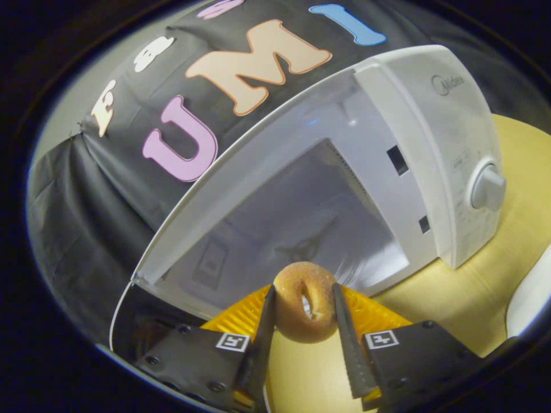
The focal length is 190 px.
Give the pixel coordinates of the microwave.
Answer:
(451, 132)

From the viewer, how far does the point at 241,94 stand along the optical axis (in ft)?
1.487

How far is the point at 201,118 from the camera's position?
499 mm

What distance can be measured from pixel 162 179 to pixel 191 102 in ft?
1.124

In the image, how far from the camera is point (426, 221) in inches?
5.23

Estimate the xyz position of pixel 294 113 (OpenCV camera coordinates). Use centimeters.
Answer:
(0.9, -6.2, 9.5)

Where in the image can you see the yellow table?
(531,229)

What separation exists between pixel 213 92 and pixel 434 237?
26.08 inches

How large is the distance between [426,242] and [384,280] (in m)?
0.074

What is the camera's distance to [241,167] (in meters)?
0.114

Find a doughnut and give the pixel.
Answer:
[303, 301]

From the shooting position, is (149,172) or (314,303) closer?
(314,303)

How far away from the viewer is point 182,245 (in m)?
0.153

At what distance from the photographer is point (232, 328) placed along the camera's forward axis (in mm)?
78

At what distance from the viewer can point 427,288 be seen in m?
0.148

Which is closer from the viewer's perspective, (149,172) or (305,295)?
(305,295)

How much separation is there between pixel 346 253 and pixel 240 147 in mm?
204

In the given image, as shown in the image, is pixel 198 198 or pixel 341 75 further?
pixel 198 198

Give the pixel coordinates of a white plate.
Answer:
(537,281)

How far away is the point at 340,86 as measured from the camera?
82 millimetres

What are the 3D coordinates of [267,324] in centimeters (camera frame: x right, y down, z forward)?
(-0.8, 7.9, 8.8)
